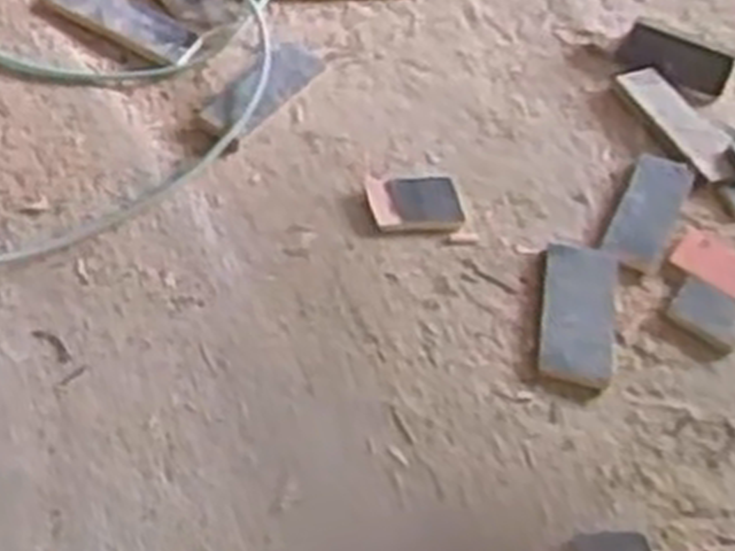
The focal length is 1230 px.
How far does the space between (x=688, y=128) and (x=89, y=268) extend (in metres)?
0.734

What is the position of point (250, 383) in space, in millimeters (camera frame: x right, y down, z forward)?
(-114, 105, 1184)

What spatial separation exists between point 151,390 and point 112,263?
0.161 m

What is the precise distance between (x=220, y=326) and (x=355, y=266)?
0.168 m

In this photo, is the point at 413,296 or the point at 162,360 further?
the point at 413,296

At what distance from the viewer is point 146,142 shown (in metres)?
1.362

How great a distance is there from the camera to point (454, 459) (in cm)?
118.7

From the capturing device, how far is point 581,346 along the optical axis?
130.9 cm

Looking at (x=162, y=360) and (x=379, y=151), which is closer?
(x=162, y=360)

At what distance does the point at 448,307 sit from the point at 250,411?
0.852 ft

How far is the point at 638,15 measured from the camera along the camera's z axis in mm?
1655

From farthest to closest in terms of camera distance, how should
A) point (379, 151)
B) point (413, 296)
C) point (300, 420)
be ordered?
point (379, 151) → point (413, 296) → point (300, 420)

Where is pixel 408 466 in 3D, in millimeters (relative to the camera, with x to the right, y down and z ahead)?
(35, 179, 1167)

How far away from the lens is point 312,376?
121.1 centimetres

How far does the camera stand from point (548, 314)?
132.1 centimetres

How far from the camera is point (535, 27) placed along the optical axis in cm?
166.3

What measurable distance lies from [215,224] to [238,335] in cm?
15.1

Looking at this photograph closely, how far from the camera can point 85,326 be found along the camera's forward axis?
3.858ft

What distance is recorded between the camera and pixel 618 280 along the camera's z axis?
1.393 metres

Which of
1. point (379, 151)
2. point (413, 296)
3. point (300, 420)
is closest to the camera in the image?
point (300, 420)

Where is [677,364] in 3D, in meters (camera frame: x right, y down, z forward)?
(0.307, 0.092, 1.330)

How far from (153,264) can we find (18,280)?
139 mm
